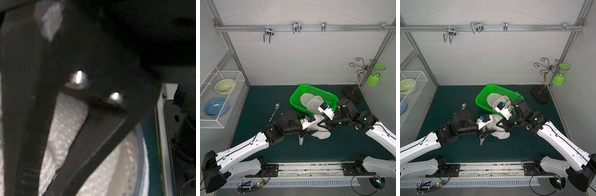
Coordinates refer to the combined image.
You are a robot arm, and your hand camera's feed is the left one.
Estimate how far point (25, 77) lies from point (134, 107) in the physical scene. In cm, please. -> 4.8
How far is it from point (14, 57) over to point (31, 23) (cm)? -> 1.0
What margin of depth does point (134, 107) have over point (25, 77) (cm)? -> 3.4
